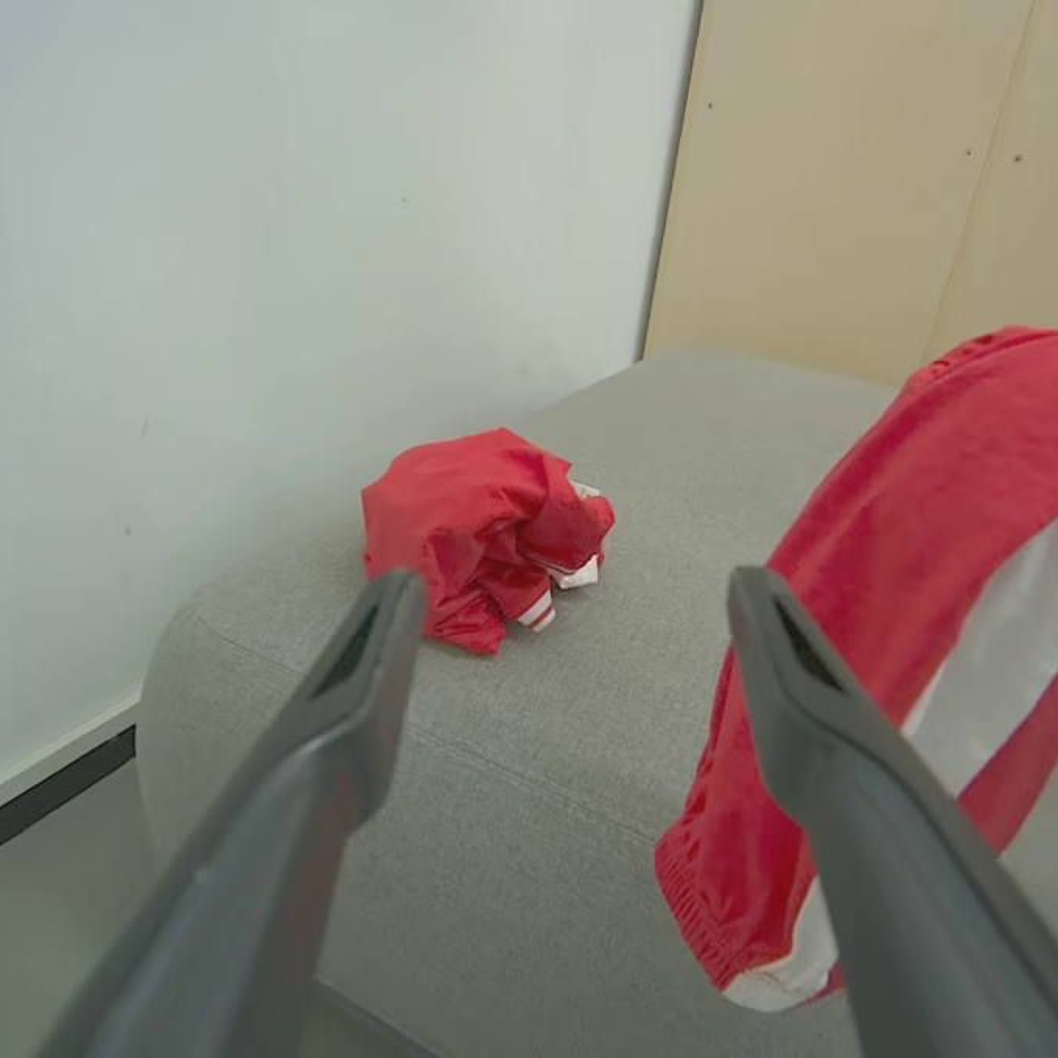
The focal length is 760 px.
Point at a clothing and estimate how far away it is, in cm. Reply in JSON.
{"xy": [483, 518], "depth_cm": 44.3}
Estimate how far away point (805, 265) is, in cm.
132.1
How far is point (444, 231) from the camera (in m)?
1.01
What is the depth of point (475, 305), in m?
1.14
